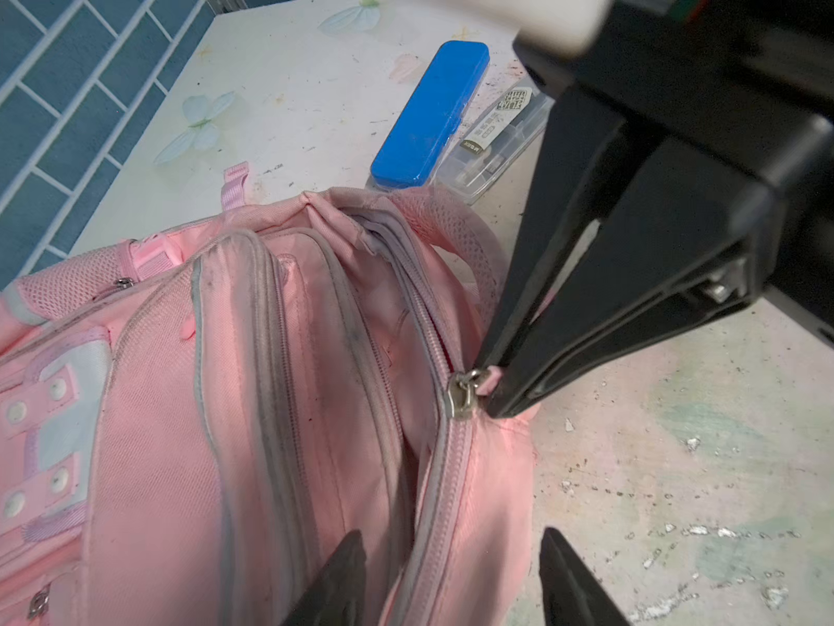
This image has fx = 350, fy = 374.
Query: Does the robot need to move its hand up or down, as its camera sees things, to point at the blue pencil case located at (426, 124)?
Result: Up
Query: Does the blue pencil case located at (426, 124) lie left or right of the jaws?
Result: Left
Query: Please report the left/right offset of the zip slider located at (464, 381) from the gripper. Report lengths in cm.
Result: Right by 0.6 cm
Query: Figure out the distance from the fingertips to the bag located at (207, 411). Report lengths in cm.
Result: About 13.5 cm
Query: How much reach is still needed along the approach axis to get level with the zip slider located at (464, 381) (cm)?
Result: About 2.9 cm
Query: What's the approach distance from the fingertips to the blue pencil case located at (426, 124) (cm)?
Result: About 28.4 cm
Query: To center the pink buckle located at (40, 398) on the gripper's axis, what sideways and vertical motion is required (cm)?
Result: Left by 25.6 cm, down by 4.0 cm
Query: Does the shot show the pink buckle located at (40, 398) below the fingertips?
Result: No
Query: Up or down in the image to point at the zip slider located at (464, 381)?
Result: Up
